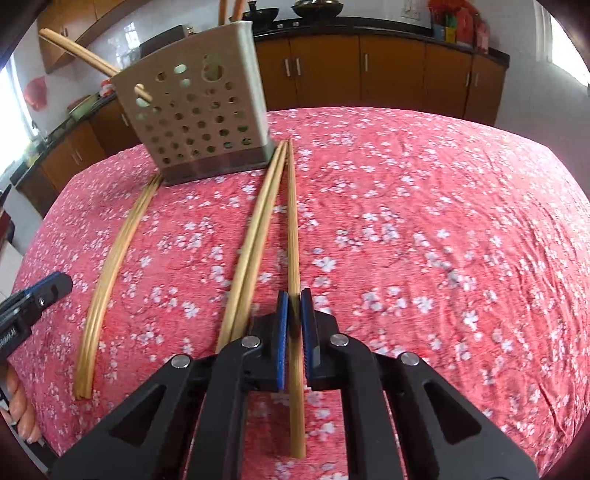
- Point to a single bamboo chopstick, then give the depth in centimetres.
- 294,236, 15.8 cm
- For the log: distance between the spot at 315,250 and the spot at 397,250?
- 5.7 cm
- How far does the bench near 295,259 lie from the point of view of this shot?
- Not in the image
